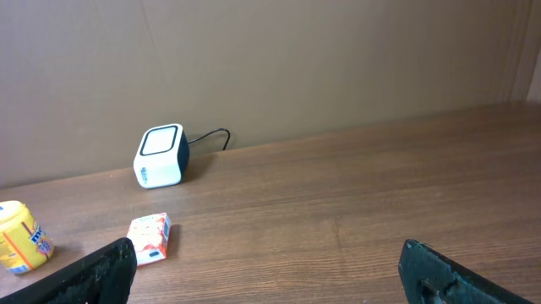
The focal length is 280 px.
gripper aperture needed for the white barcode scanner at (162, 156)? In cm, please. 11 centimeters
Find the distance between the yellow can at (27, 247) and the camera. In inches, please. 15 inches
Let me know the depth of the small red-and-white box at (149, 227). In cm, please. 38 centimeters
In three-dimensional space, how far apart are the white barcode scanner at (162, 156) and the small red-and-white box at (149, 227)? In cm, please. 18 centimeters
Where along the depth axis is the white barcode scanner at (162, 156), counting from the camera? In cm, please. 52 centimeters
